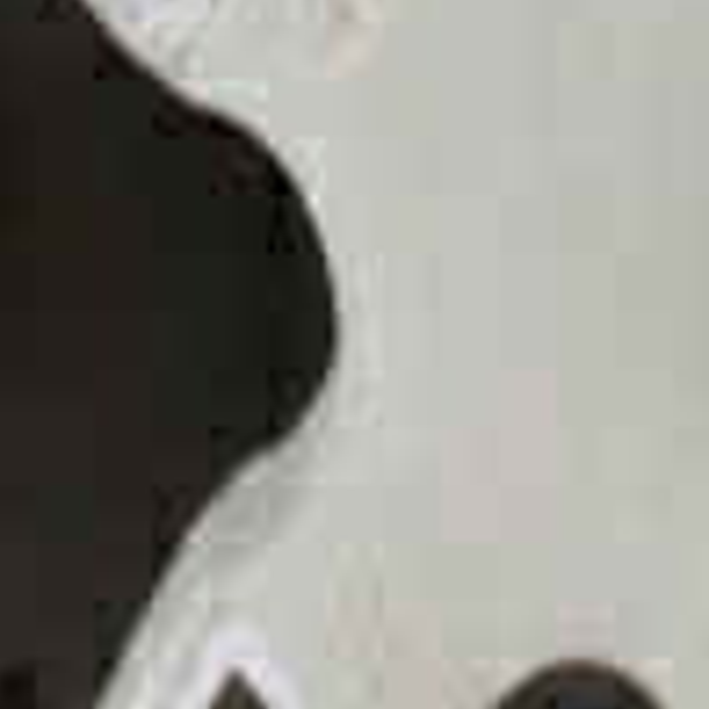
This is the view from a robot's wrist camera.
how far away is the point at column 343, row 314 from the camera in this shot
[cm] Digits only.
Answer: 10.1
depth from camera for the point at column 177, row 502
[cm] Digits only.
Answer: 15.0
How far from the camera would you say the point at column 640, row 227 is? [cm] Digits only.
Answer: 9.7
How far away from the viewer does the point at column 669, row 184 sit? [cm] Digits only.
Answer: 9.6
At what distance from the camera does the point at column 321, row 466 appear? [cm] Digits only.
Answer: 10.4
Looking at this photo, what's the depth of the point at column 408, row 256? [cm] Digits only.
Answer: 9.9
